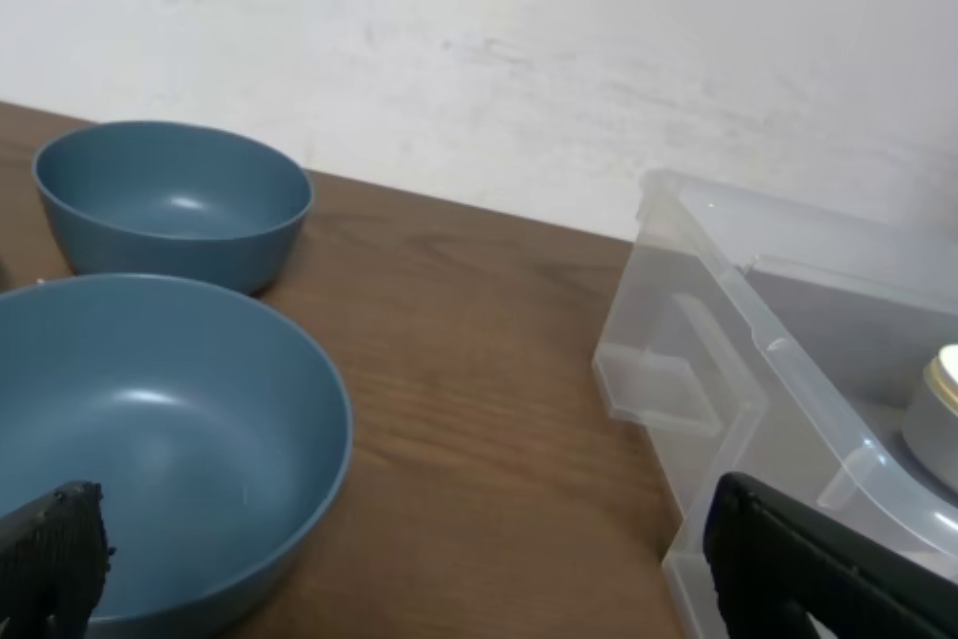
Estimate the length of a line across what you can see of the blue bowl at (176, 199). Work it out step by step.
Real span ≈ 16.1 cm
Edges: (39, 187), (302, 218)
Apparent span = √((302 − 39)² + (218 − 187)²) = 265 px
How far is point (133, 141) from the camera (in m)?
0.453
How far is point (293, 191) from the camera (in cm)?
43.2
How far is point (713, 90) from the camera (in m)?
0.546
